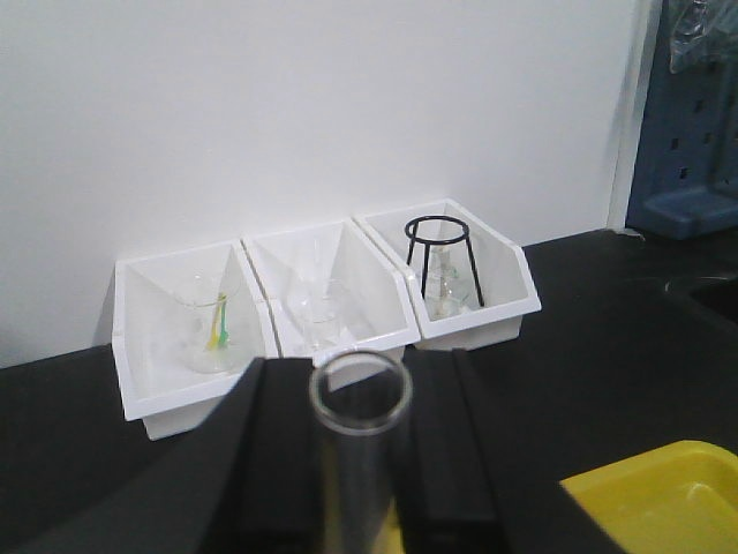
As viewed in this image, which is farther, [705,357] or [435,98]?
[435,98]

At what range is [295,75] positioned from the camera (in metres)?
0.69

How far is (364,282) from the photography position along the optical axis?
735 millimetres

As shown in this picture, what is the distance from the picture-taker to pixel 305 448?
8.7 cm

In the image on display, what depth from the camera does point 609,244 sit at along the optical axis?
928 mm

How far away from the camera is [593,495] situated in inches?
18.94

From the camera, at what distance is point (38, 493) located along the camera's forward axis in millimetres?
543

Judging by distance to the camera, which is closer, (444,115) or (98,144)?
(98,144)

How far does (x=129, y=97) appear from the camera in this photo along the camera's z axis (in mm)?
641

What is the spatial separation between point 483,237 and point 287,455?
2.251 ft

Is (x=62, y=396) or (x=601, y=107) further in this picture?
(x=601, y=107)

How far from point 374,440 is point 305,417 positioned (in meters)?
0.01

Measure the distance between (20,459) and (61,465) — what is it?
4.8 centimetres

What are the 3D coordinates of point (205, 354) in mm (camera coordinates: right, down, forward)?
(-183, 126, 702)

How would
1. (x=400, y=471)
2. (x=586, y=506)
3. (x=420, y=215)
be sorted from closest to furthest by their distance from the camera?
(x=400, y=471) < (x=586, y=506) < (x=420, y=215)

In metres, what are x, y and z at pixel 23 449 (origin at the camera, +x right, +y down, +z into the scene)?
(-0.342, 0.203, 0.593)

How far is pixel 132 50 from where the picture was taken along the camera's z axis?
62.2cm

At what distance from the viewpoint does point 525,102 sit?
823 millimetres

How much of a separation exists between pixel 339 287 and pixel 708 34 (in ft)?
1.98

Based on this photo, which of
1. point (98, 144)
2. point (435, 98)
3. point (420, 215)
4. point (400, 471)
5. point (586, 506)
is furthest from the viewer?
point (420, 215)

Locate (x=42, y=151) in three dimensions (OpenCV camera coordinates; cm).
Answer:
(-34.4, -11.1, 63.2)

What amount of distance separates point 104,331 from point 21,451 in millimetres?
186

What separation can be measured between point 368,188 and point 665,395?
436mm
